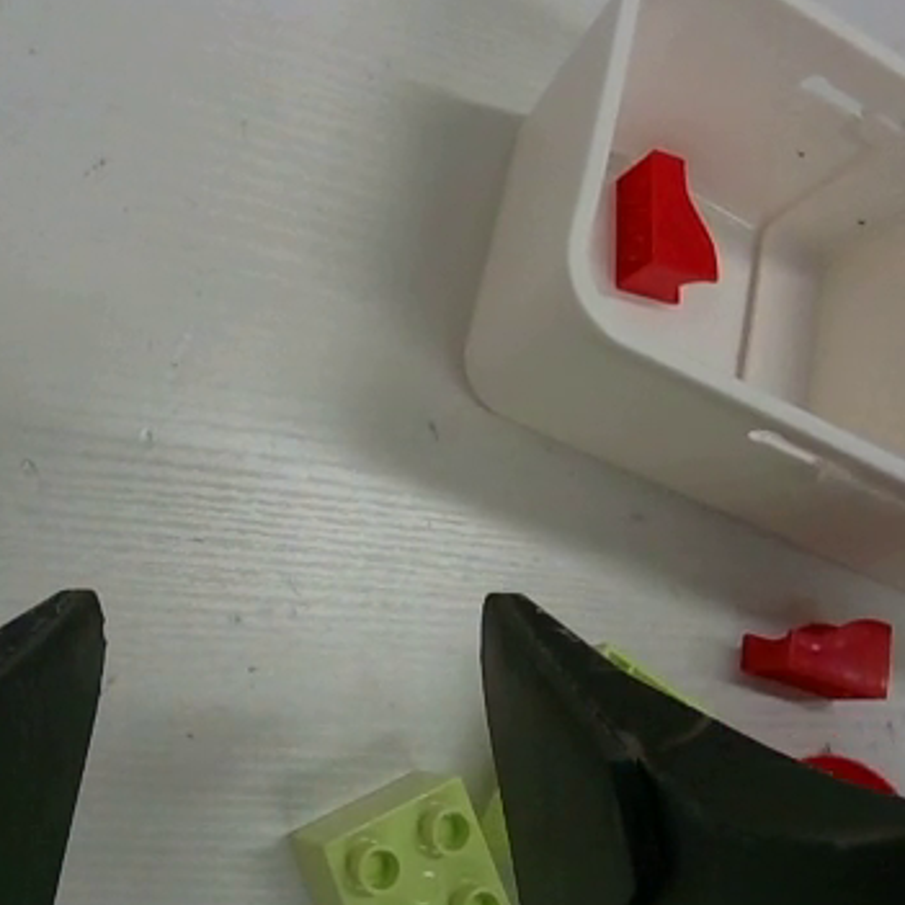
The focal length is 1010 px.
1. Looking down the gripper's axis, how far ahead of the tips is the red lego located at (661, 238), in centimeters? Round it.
Approx. 12 centimeters.
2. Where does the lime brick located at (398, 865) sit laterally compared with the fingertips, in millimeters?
Right: 16 millimeters.
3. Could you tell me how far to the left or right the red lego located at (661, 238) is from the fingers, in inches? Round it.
Right: 3 inches.
